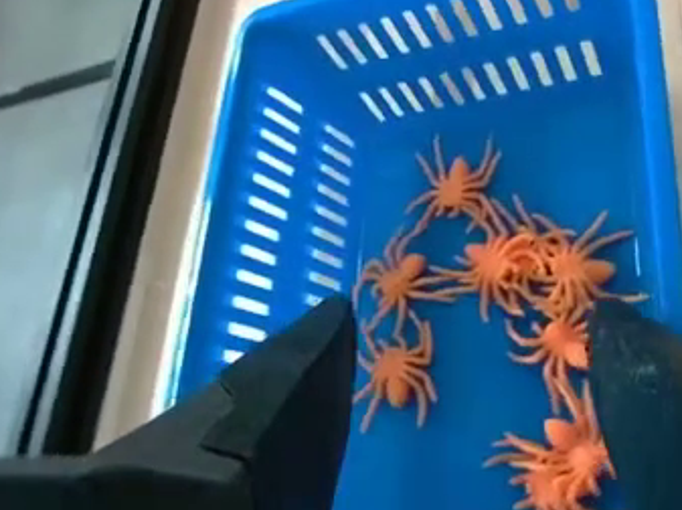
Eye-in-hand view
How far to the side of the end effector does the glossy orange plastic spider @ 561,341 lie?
Close to 0.026 meters to the right.
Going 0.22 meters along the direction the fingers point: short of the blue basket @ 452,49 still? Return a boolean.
false
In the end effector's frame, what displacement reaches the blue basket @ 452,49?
Shift 0.001 meters to the left, 0.037 meters up and 0.094 meters forward.
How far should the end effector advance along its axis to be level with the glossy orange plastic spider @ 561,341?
0.049 meters forward.
